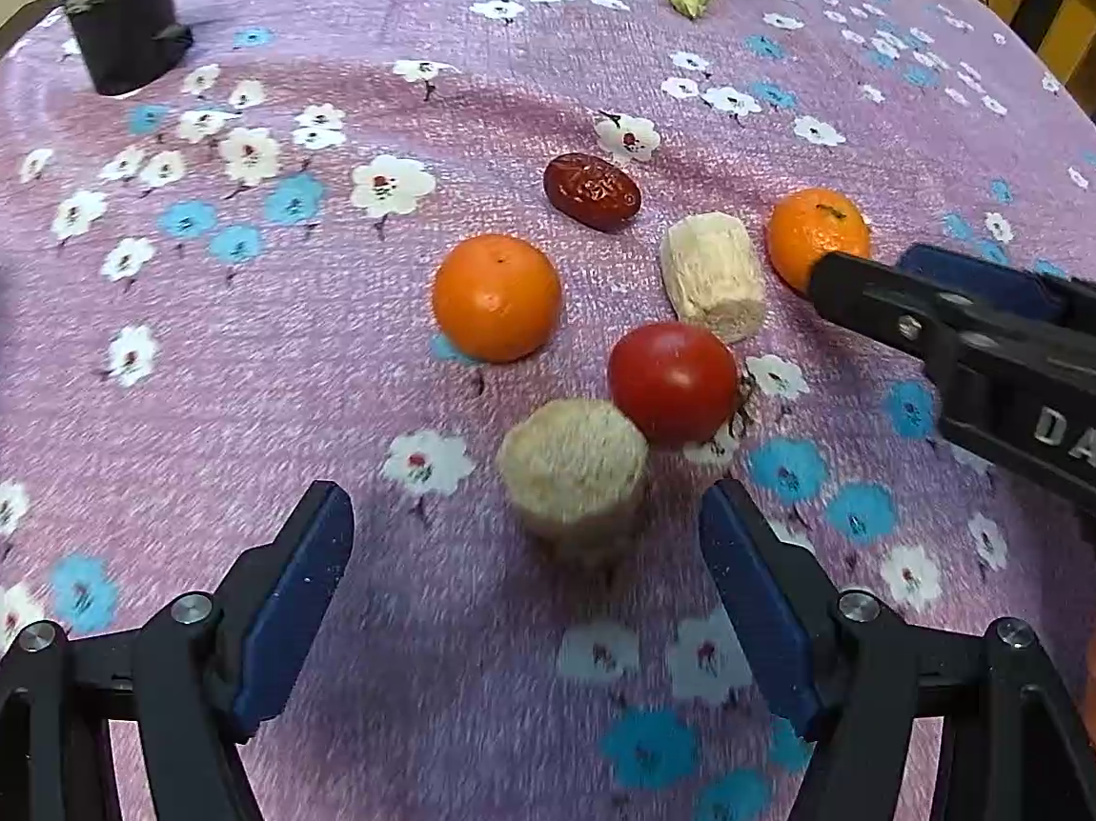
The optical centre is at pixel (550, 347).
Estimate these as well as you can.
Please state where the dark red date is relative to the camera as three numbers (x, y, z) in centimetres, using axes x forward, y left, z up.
[17.7, -2.1, 4.5]

